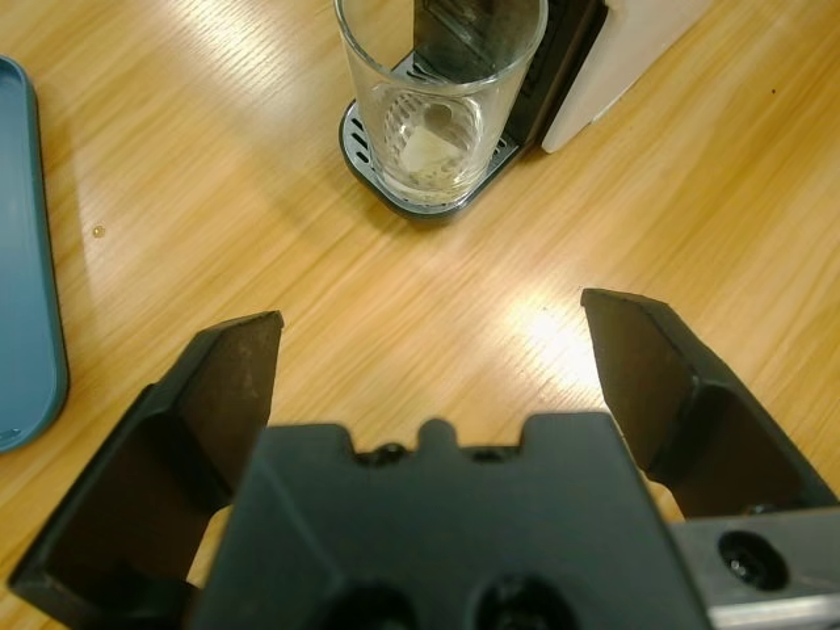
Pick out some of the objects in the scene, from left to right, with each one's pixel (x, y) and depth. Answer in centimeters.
blue plastic tray: [33, 365], 20.4 cm
clear drinking glass: [437, 83], 21.6 cm
black coffee machine: [589, 53], 16.4 cm

